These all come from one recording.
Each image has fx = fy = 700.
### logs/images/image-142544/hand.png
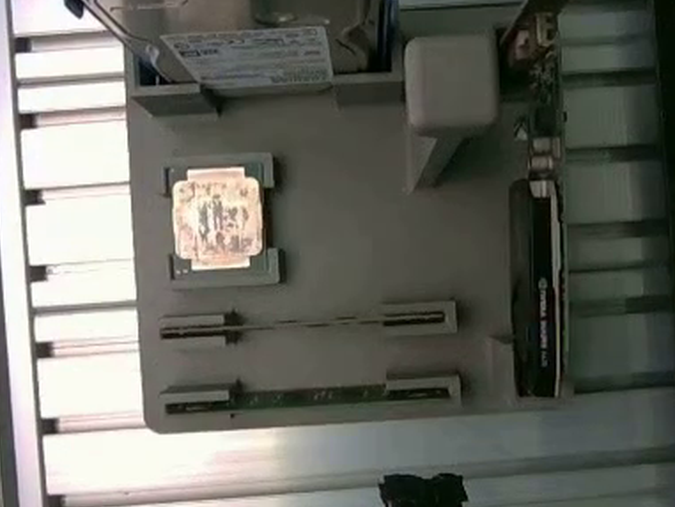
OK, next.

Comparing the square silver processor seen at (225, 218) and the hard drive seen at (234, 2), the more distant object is the square silver processor.
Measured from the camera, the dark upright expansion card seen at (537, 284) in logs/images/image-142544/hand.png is 27.8 cm away.
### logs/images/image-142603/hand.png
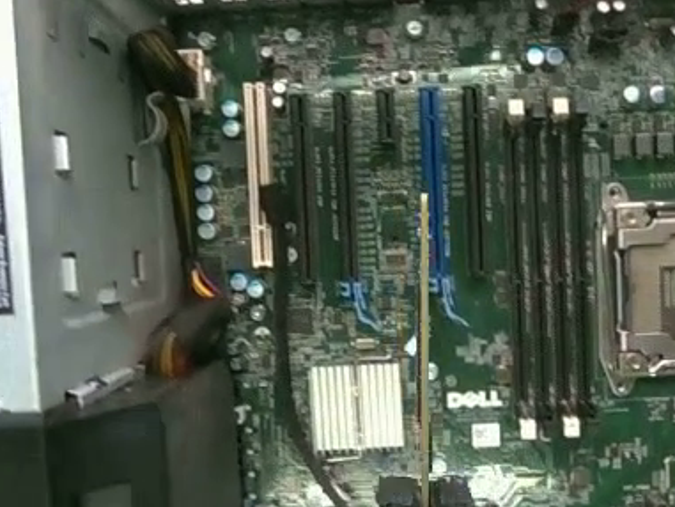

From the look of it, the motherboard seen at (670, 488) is 33.0 cm from the camera.
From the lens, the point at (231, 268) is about 34.1 cm away.
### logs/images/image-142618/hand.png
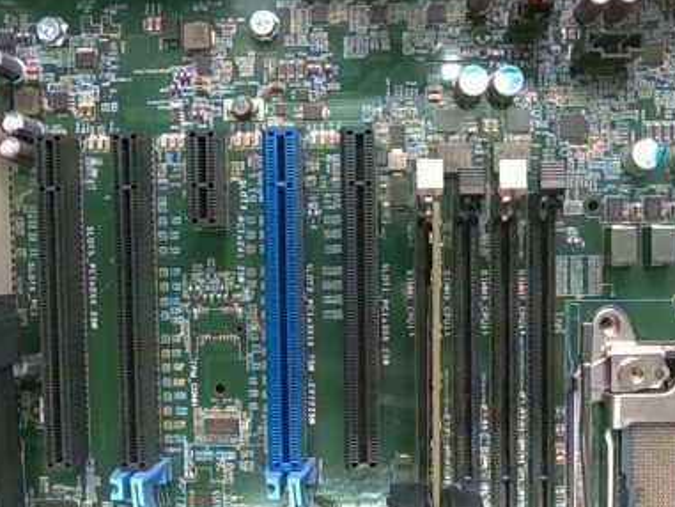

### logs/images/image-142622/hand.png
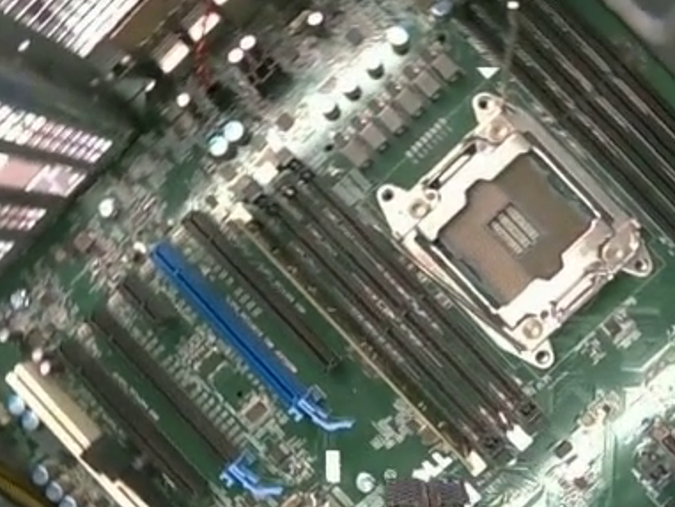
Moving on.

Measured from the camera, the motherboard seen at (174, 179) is 31.3 cm away.
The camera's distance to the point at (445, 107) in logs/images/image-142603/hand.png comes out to 33.6 cm.
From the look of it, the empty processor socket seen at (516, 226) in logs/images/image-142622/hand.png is 29.0 cm from the camera.
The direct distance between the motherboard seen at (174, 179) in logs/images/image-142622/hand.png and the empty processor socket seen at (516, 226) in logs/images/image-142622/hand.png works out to 15.0 cm.
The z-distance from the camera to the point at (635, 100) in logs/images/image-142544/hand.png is 35.8 cm.
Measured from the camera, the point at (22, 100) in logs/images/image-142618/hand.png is 19.8 cm away.
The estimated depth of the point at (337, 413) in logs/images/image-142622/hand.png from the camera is 30.3 cm.
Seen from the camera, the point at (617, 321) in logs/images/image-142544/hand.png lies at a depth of 35.5 cm.
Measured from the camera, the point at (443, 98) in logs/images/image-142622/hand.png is 29.6 cm away.
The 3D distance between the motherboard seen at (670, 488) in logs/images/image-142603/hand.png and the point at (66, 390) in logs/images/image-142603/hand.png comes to 28.1 cm.
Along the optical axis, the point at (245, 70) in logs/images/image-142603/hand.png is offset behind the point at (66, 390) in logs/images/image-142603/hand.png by 12.4 cm.
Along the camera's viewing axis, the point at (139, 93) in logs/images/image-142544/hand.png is 32.6 cm out.
